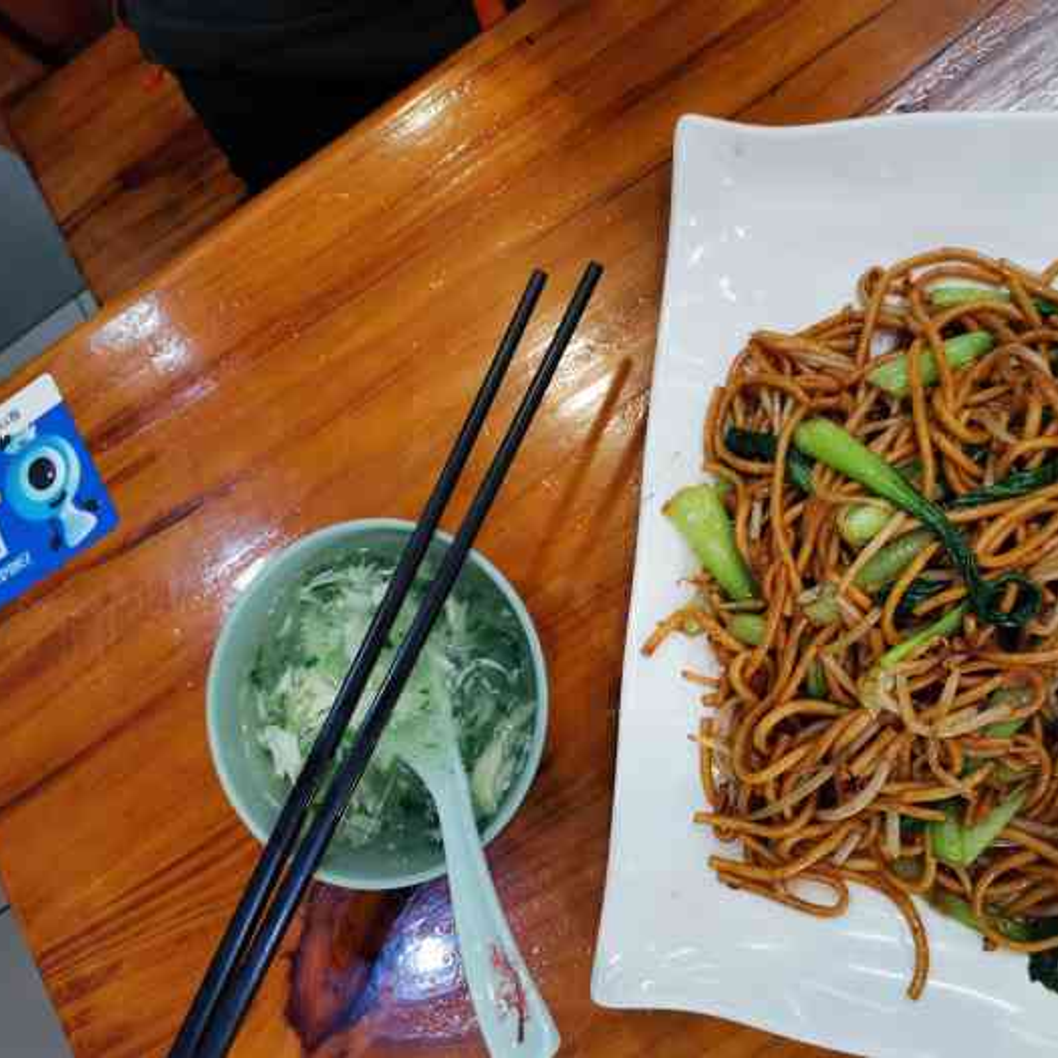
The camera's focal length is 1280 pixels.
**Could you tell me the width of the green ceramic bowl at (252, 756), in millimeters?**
About 102 millimeters.

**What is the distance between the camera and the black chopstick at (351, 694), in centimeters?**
About 35 centimeters.

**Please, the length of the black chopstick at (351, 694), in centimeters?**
About 24 centimeters.

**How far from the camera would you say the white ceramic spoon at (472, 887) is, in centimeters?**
About 34 centimeters.

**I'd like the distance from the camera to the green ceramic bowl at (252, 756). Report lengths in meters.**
About 0.37 meters.

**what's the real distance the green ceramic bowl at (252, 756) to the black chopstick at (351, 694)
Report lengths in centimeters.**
About 4 centimeters.

